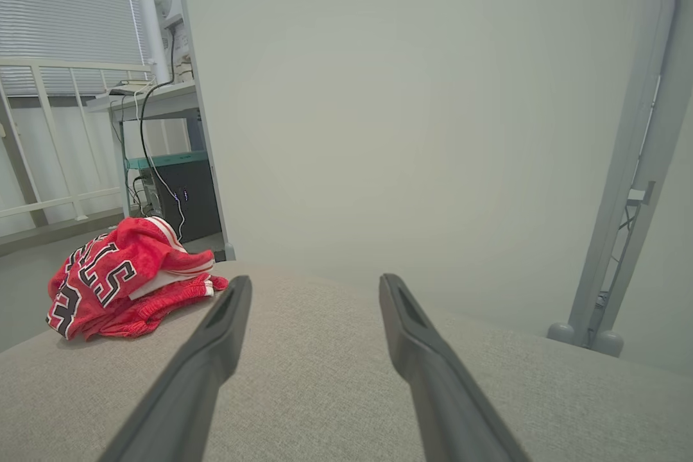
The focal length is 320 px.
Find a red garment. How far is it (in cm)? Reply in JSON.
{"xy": [129, 276], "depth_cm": 37.6}
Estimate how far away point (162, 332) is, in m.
0.384
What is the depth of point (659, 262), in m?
0.460
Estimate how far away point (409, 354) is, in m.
0.081
